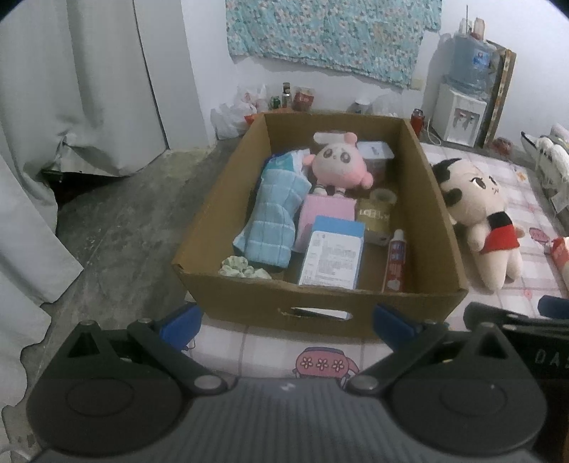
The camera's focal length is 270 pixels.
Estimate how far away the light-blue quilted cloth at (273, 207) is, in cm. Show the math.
Actual size ≈ 14.6 cm
Opposite edges: (258, 262), (285, 169)
Apparent size = √((285 − 258)² + (262 − 169)²) = 97 px
Distance from the camera = focal length × actual size / apparent size = 270 × 14.6 / 97 = 40.6 cm
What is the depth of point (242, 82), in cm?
159.6
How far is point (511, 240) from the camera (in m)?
0.29
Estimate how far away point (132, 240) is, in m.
1.00
